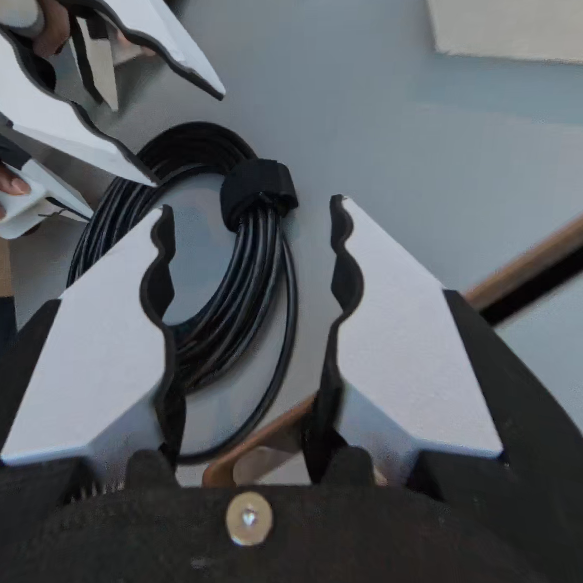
<question>For this photo, is the point at (455, 282) or the point at (41, 314) closer to the camera? Reply in plain English.</question>
<answer>The point at (41, 314), by the look of it.</answer>
<question>How far is the point at (429, 247) from where the picture was taken? Reply in plain English.</question>
<answer>That's 0.207 m.</answer>
<question>Which of the two, the point at (504, 393) or the point at (279, 477), is further from the camera? Reply in plain English.</question>
<answer>The point at (279, 477) lies farther out.</answer>
<question>Quick one: depth of the point at (311, 248)? Reply in plain English.</question>
<answer>It's roughly 0.238 m from the lens.</answer>
<question>What distance is the point at (398, 18) from the camera at? Reply in plain English.</question>
<answer>0.234 m, roughly.</answer>
<question>If you stretched a string from the point at (41, 314) straight to the point at (398, 18), how long would it be? Reply in plain English.</question>
<answer>Looks like 0.262 m.</answer>
